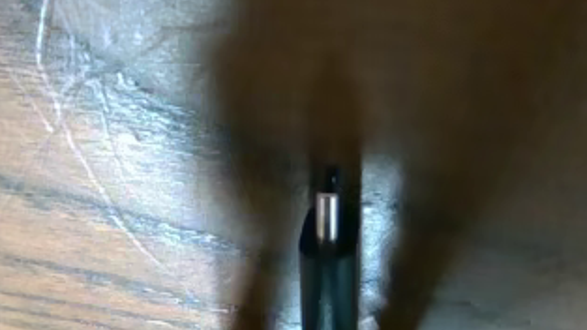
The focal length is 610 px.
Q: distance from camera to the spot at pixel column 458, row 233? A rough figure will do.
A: 76 mm
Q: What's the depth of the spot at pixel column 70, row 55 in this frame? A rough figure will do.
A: 69 mm
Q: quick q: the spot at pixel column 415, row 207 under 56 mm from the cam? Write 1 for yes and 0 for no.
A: 0
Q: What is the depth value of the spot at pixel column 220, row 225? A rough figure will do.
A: 80 mm
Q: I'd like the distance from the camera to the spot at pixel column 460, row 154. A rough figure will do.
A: 70 mm
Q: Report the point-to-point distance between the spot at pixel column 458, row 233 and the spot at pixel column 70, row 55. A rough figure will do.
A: 51 mm
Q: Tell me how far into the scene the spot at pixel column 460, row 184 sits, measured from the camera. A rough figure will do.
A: 72 mm
